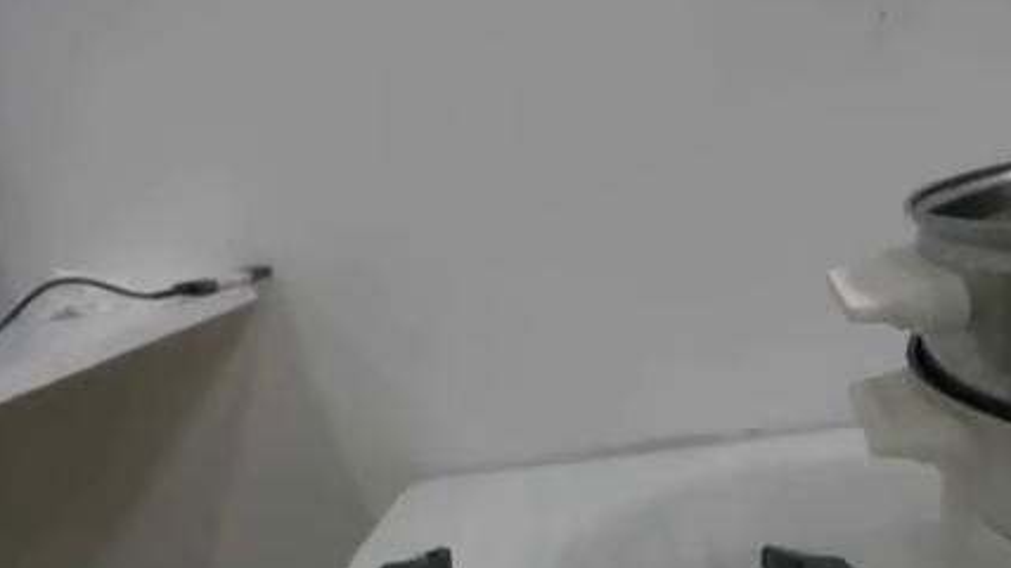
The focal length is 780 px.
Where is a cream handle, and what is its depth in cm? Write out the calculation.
Location: (896, 292)
Edges: (832, 289), (964, 289)
Size in pixels = 964 - 832 = 132 px
Actual size ~ 5.5 cm
Depth = focal length * actual size / size in pixels = 780 * 5.5 / 132 = 32.5 cm
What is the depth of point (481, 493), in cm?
69.3
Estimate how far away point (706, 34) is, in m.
0.610
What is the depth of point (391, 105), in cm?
66.5
